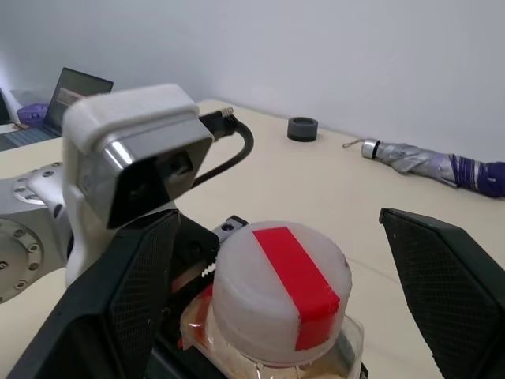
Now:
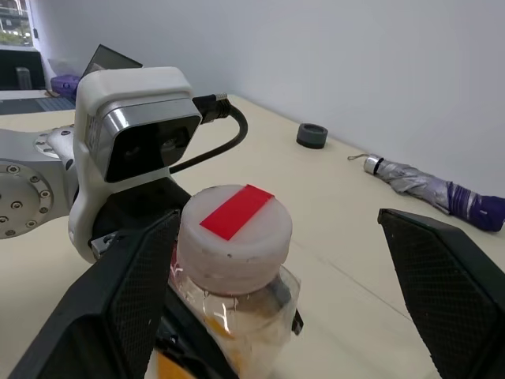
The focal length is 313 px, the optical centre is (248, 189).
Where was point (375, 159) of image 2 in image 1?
[373, 143]
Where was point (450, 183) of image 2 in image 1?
[453, 156]
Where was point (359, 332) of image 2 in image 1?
[405, 333]
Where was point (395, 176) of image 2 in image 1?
[396, 157]
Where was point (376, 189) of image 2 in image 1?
[378, 173]
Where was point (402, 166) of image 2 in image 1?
[401, 146]
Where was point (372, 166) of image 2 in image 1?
[369, 150]
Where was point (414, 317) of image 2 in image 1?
on the gripper
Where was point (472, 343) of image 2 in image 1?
on the gripper
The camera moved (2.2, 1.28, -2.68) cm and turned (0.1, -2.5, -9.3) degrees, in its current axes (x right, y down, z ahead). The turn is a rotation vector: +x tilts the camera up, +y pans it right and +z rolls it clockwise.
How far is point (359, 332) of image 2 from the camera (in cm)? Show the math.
Match in image 1: (405, 333)
Lens distortion: small
With the camera's turn undone = (405, 333) rotated by (-0.1, 2.5, 9.3) degrees = (396, 362)
Disparity in x = 396 − 359 = 37 px
Pixels from centre = 396 − 248 = 148 px
Depth = (focal length × move right − pixels from centre × move ahead) ÷ disparity = (313 × 2.2 − 148 × (-2.68)) ÷ 37 = (688.6 − (-396.64)) ÷ 37 = 1085.24 ÷ 37 = 29.3 cm
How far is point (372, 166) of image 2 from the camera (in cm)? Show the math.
Match in image 1: (369, 150)
Lens distortion: small
With the camera's turn undone = (369, 150) rotated by (-0.1, 2.5, 9.3) degrees = (390, 171)
Disparity in x = 390 − 372 = 18 px
Pixels from centre = 390 − 248 = 142 px
Depth = (focal length × move right − pixels from centre × move ahead) ÷ disparity = (313 × 2.2 − 142 × (-2.68)) ÷ 18 = (688.6 − (-380.56)) ÷ 18 = 1069.16 ÷ 18 = 59.4 cm
